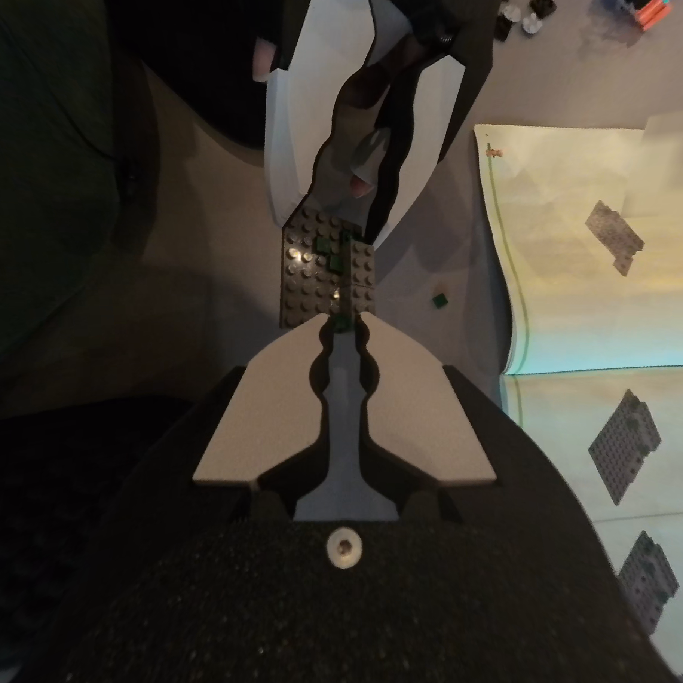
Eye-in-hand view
(1) What's the depth of point (412, 273) in this frame? (in centimeters)
Solution: About 21.2cm from the camera.
(2) I'd like the distance from the camera to point (579, 356). (in centimeters)
Solution: Estimated at 19.9cm.
(3) How far would I have to move to get from point (183, 572) to point (150, 159) in a straight line? (in centimeters)
Solution: Just about 24.9cm.
(4) Relative to point (321, 28), how far back does point (145, 161) sit? (in centimeters)
Solution: About 10.0cm further away.
(5) Point (183, 572): more than 2cm from the lens or not? Reply YES or NO.
Solution: YES
(6) How far from the camera would you say point (500, 404) is? (in centimeters)
Solution: 20.9cm.
(7) What's the depth of point (150, 159) in this frame? (in centimeters)
Solution: Depth: 20.6cm.
